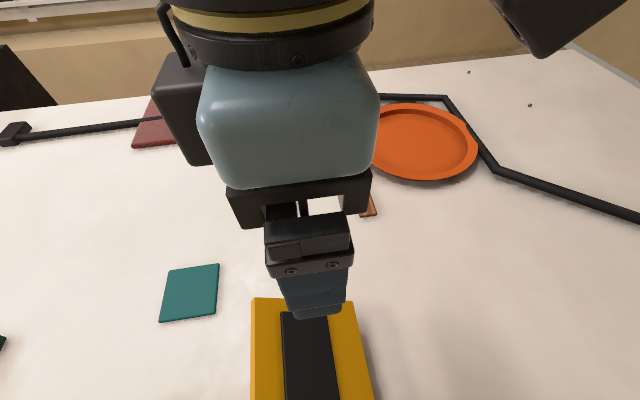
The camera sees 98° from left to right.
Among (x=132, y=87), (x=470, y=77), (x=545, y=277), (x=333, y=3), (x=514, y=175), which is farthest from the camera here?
(x=132, y=87)

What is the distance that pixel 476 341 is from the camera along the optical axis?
17.90 inches

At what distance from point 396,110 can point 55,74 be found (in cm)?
262.3

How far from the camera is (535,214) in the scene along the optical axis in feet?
1.99

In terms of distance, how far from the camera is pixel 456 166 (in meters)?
0.68

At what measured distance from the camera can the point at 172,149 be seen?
0.79 metres

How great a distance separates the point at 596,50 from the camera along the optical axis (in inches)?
105.96

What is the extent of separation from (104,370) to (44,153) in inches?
27.40

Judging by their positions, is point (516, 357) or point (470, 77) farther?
point (470, 77)

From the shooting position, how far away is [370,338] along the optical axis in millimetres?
463

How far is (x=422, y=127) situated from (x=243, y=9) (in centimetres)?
82.3

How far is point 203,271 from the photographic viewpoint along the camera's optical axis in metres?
0.54

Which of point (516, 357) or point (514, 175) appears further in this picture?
point (514, 175)

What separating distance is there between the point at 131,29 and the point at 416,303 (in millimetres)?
2704

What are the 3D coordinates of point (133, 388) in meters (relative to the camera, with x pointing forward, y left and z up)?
(0.431, 0.290, -0.293)

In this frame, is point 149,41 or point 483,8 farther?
point 483,8

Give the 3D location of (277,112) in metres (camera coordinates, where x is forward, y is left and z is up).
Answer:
(0.069, 0.011, 0.022)

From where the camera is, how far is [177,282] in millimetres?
529

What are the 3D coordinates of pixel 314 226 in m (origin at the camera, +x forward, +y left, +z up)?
(0.091, 0.002, -0.009)

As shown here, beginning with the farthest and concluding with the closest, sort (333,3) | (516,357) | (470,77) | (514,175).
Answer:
(470,77), (514,175), (516,357), (333,3)

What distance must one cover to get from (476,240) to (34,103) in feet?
5.46

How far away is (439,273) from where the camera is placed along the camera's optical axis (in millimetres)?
529

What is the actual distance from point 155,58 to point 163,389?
93.41 inches
